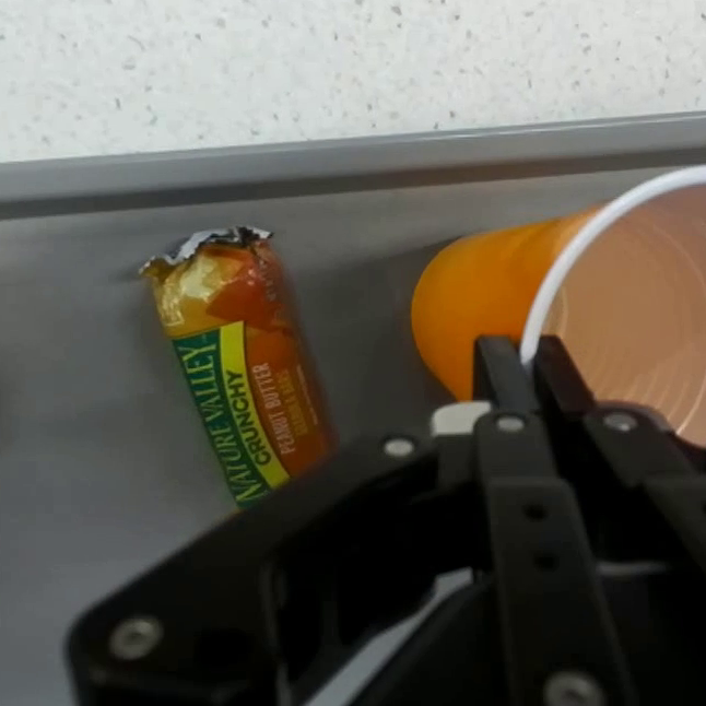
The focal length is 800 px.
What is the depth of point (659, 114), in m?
0.277
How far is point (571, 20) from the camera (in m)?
0.263
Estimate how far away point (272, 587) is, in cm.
9.4
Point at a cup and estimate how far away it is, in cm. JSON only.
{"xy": [697, 302], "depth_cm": 21.6}
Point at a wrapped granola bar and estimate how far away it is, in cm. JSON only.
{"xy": [238, 378], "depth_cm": 26.1}
